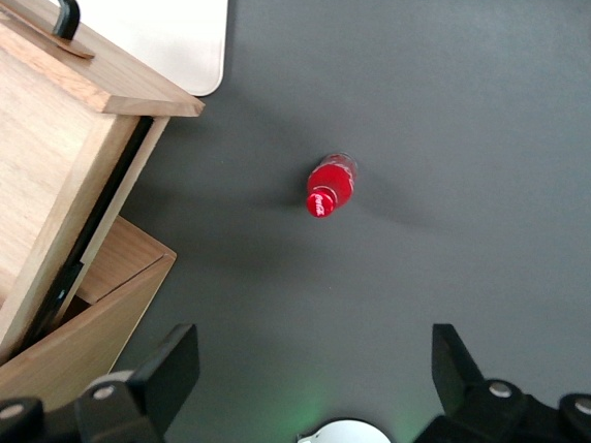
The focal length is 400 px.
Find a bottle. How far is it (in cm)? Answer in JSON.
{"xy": [332, 179], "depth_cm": 42.8}
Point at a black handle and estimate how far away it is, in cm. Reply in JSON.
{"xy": [65, 29], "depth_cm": 29.0}
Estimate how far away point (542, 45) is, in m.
0.51
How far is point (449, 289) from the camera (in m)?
0.60
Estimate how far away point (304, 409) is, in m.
0.68
